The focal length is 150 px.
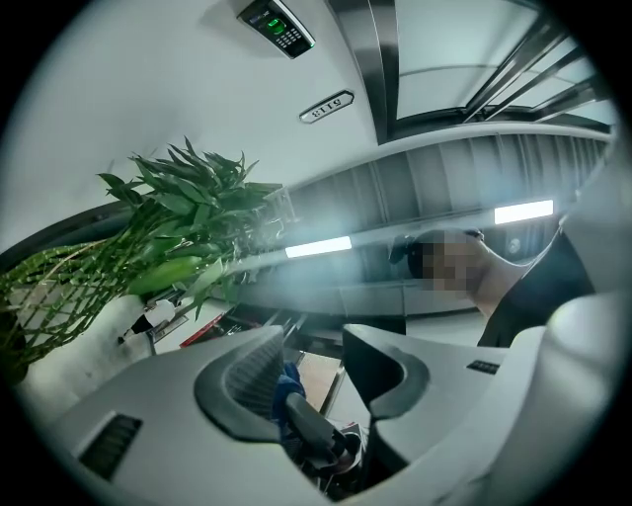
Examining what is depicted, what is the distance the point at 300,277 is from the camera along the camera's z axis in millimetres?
3104

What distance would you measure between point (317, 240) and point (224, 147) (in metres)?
1.867

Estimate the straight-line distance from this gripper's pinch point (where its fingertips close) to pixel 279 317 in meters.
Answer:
3.832

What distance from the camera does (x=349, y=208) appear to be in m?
2.182

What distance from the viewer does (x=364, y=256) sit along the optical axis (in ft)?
7.728

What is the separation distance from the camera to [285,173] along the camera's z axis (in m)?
1.370

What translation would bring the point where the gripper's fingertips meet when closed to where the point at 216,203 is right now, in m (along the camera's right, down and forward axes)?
(-0.331, -0.214, 0.317)

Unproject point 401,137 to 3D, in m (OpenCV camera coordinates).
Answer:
(0.744, -0.983, 0.995)

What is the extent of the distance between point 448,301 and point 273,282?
3.537m

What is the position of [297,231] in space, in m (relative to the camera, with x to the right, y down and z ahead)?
(-0.316, -0.368, 2.706)

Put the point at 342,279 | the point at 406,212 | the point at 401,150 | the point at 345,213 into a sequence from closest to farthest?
the point at 401,150
the point at 406,212
the point at 345,213
the point at 342,279

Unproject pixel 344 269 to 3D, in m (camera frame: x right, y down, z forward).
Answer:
(0.517, 0.312, 2.604)

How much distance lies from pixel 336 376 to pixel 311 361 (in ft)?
2.094

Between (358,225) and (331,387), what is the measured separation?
8.988 feet

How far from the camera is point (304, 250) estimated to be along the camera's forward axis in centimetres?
244.4

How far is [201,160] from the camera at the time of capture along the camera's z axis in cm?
39.3

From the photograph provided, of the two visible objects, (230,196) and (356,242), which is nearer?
(230,196)

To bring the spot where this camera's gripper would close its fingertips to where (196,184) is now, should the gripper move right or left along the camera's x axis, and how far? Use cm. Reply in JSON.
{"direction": "left", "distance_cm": 35.1}

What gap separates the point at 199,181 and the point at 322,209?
2106 millimetres

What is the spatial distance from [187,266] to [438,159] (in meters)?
2.532

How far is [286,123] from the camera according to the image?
1.872ft

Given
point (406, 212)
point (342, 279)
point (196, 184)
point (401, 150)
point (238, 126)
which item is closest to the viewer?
point (196, 184)

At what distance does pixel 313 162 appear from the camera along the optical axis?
4.271 ft

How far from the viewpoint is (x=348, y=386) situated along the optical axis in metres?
1.947

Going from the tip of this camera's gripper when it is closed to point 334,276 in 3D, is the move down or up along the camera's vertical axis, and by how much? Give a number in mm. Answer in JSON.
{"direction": "down", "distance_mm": 404}

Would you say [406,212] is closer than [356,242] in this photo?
Yes

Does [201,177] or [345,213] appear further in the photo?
[345,213]
